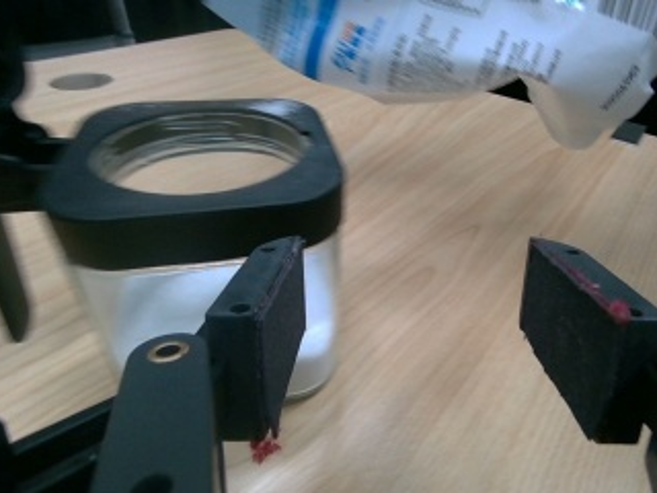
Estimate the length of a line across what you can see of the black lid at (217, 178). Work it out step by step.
Real size ≈ 7.1 cm
Endpoints: (41, 193), (342, 168)
Size in pixels = √((342 - 41)² + (193 - 168)²) = 302 px
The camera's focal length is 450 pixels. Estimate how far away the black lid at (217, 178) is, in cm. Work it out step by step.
Depth = focal length × real size / size in pixels = 450 × 7.1 / 302 = 10.6 cm
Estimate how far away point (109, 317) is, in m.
0.119
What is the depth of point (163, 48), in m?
0.497
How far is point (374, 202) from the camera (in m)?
0.263
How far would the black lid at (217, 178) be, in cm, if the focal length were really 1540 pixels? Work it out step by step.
Depth = focal length × real size / size in pixels = 1540 × 7.1 / 302 = 36.2 cm
